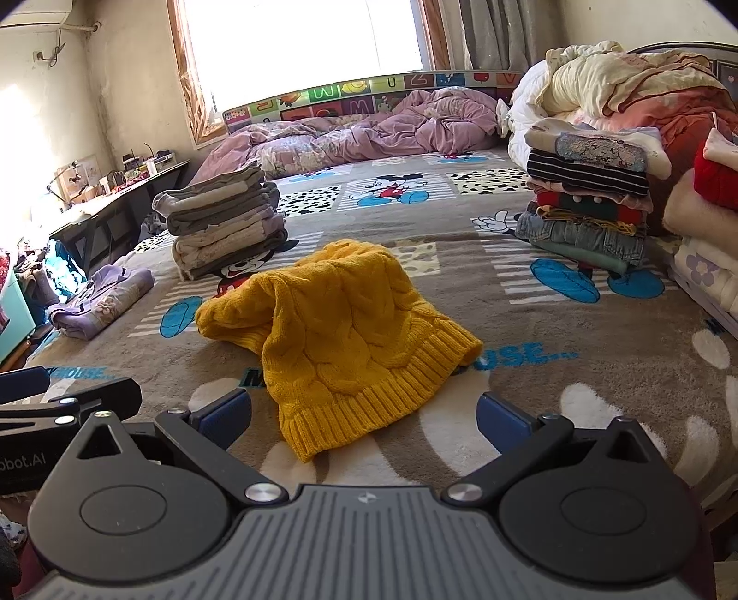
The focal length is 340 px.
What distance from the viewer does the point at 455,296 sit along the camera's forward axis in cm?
44.4

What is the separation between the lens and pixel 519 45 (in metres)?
1.301

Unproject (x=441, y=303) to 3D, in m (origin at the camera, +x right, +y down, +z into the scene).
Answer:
(0.099, -0.010, 0.436)

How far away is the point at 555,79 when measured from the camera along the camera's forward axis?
0.693 meters

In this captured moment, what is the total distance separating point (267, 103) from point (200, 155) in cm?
54.7

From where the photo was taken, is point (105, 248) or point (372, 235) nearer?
point (372, 235)

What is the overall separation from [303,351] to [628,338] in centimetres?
37.0

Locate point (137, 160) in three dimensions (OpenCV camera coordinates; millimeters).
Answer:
(-1497, -996, 1741)

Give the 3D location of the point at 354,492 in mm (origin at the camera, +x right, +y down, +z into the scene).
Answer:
(-2, 33, 57)

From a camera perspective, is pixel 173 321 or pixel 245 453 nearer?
pixel 245 453

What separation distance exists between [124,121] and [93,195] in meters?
0.614

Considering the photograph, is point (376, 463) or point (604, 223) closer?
point (376, 463)

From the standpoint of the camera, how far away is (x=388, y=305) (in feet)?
1.276

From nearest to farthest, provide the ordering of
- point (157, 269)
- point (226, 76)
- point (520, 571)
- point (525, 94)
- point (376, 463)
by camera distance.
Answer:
point (520, 571) → point (376, 463) → point (157, 269) → point (525, 94) → point (226, 76)

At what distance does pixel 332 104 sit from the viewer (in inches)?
63.88

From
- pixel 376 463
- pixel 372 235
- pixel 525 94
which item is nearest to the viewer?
pixel 376 463

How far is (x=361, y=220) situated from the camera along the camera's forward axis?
0.741m

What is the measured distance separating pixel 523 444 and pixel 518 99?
1.368m

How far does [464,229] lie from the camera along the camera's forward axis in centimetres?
62.1

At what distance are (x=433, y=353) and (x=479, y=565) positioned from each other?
28.8cm

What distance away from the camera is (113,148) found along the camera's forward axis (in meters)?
1.728

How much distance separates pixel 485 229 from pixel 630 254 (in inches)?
11.10

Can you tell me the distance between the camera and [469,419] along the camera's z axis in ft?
0.937
